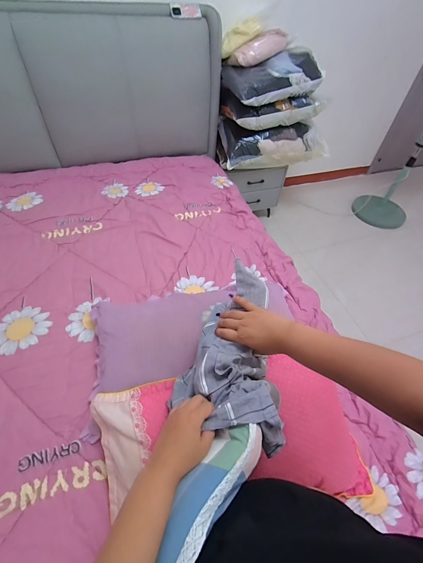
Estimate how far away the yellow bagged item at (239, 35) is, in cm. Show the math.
Edge pixels: (221, 53), (260, 23)
Real span ≈ 25.7 cm
Span in pixels = √((260 - 221)² + (53 - 23)²) = 49 px
Focal length ≈ 270 px
Distance from the camera = focal length · real span / span in pixels = 270 · 25.7 / 49 = 141.6 cm
